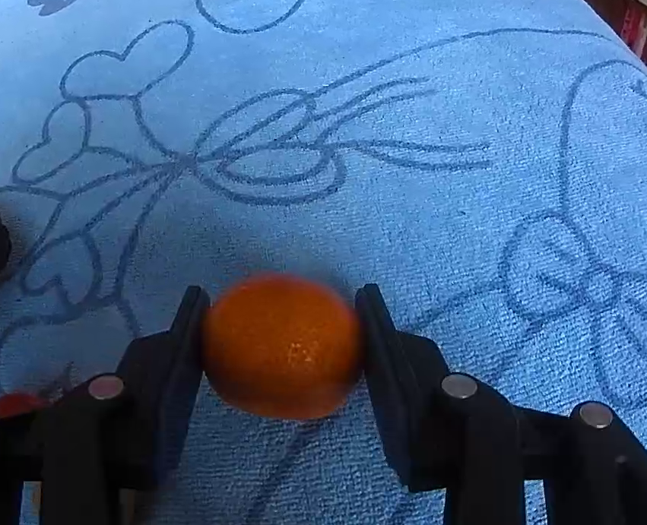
The scene depth at the surface at (539, 361) is 124 mm.
Between the surface at (202, 112) and the surface at (328, 228), the one that lies farther from the camera is the surface at (202, 112).
The estimated distance from the surface at (328, 228) to the surface at (531, 381) is 81 mm.
The estimated depth of the surface at (435, 269) from the camera is 144 mm.
The direct distance between the surface at (306, 362) and the surface at (435, 269) works out to 63 mm.
Between the surface at (74, 115) and the surface at (531, 381), the one closer to the camera is the surface at (531, 381).
From the surface at (539, 361) to the surface at (202, 112) it is 161 mm.
